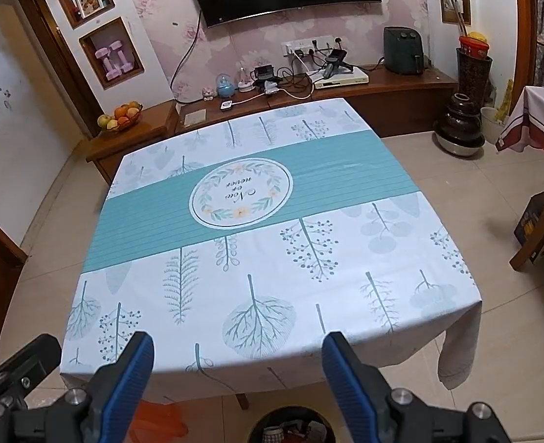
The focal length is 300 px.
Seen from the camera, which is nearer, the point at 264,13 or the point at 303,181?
the point at 303,181

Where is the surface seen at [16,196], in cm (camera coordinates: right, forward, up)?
(-202.3, 175.4, 27.5)

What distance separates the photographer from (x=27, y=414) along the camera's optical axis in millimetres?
54

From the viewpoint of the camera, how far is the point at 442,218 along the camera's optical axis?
1256 mm

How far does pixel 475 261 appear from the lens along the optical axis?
106.7 centimetres

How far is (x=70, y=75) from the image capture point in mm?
2515

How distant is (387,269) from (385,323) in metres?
0.080

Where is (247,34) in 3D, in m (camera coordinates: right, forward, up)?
(-0.113, 1.556, 1.136)

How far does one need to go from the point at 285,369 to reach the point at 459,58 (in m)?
2.106

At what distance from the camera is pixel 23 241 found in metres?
1.737

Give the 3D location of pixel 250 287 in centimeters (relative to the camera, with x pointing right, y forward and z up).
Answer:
(-3.0, 41.6, -9.3)

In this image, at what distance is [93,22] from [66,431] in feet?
6.225

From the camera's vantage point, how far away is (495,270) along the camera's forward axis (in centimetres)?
101.4

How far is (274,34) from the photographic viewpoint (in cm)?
157.9

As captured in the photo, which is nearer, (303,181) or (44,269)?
(303,181)

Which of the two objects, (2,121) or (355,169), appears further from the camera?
(2,121)

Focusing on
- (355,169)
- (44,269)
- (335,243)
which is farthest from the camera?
(44,269)

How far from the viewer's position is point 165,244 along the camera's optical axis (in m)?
0.508

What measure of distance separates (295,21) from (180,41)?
695mm

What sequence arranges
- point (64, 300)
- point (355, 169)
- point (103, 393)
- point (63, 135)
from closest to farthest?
point (103, 393), point (355, 169), point (64, 300), point (63, 135)

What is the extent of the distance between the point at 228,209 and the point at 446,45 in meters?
2.062

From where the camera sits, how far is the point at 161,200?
0.603m

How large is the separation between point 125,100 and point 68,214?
102.4cm
